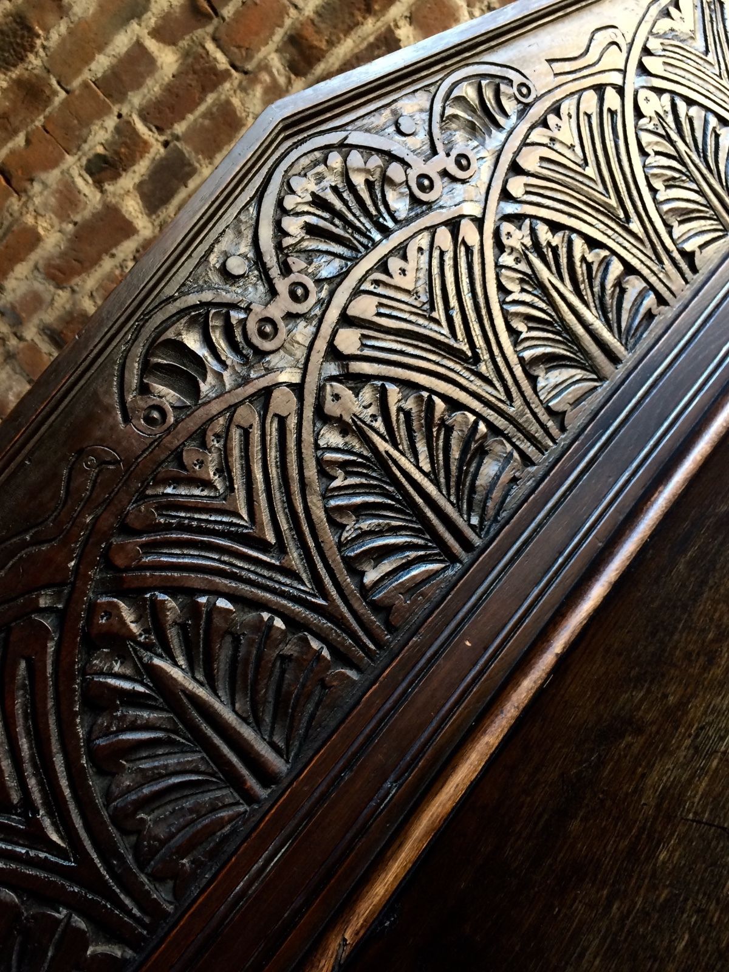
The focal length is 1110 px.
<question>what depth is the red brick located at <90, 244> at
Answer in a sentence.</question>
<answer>The red brick located at <90, 244> is at a depth of 2.24 m.</answer>
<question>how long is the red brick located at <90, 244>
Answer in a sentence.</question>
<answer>The length of the red brick located at <90, 244> is about 0.20 m.</answer>
